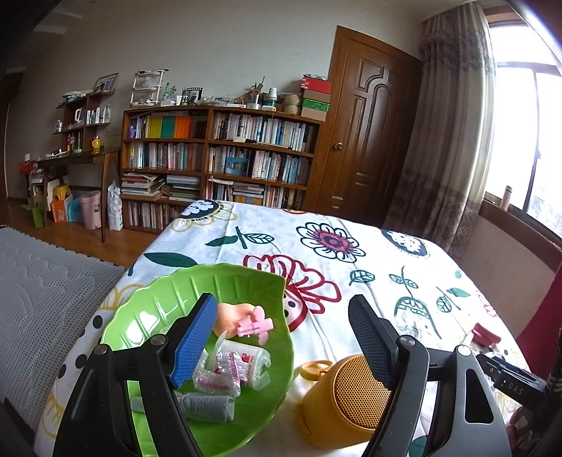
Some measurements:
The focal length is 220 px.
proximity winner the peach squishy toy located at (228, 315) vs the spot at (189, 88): the peach squishy toy located at (228, 315)
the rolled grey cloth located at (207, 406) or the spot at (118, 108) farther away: the spot at (118, 108)
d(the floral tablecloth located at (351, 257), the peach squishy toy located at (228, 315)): 0.29 m
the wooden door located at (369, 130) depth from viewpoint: 1.59 m
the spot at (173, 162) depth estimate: 1.48 m
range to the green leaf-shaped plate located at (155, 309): 0.20 m
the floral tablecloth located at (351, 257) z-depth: 0.42 m
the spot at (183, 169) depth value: 1.51 m
